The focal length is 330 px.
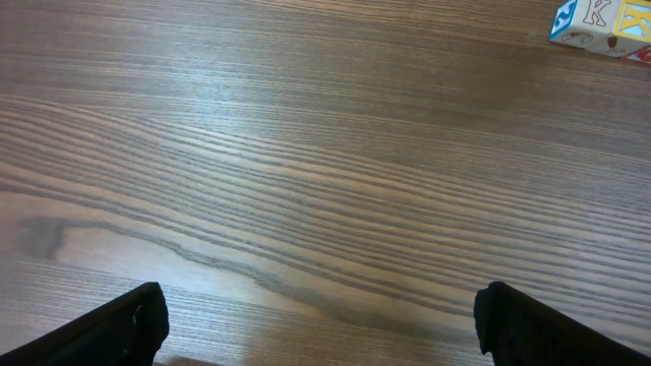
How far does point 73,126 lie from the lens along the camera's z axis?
31.3 centimetres

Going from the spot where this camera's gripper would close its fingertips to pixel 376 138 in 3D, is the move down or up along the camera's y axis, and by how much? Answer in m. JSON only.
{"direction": "up", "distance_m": 0.073}

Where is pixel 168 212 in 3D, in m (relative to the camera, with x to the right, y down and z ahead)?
(-0.148, 0.027, 0.308)

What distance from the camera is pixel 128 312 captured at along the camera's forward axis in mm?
79

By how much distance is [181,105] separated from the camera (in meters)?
0.305

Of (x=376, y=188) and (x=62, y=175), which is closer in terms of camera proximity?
(x=376, y=188)

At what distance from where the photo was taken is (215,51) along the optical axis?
30.2cm

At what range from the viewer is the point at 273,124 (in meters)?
0.299

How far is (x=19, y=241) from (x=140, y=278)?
0.128m

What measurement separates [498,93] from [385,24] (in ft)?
0.379

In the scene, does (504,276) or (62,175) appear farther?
(62,175)

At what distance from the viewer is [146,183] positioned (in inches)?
12.15

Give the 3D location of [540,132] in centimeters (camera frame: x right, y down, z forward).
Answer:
(18.5, -4.4, 28.2)

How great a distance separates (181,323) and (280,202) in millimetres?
149

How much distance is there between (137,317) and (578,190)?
0.331 m

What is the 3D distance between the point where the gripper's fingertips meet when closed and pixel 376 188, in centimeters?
20.5

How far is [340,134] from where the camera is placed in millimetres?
295

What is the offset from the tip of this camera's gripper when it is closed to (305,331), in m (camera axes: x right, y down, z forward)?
(-0.018, 0.102, 0.205)

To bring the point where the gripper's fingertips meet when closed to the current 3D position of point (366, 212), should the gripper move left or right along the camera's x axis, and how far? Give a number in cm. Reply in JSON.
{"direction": "right", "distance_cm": 3.7}

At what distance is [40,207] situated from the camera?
0.317 m

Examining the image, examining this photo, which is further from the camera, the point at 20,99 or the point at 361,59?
the point at 20,99

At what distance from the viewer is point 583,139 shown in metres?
0.279

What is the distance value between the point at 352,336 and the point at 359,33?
10.69 inches

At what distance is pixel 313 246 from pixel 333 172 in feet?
0.227

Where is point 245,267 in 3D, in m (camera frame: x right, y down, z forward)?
(-0.074, 0.077, 0.304)
